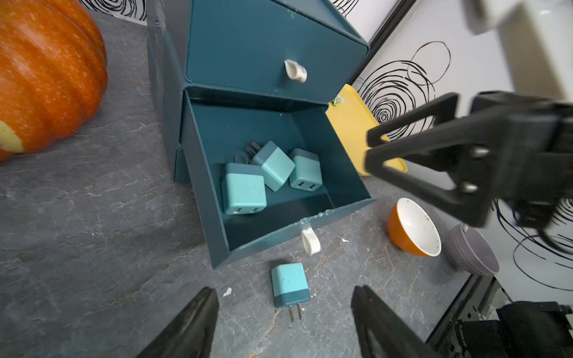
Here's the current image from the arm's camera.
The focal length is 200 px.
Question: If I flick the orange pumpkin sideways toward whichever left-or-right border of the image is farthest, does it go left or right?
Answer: Right.

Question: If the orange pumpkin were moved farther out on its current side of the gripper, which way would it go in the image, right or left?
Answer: Left.

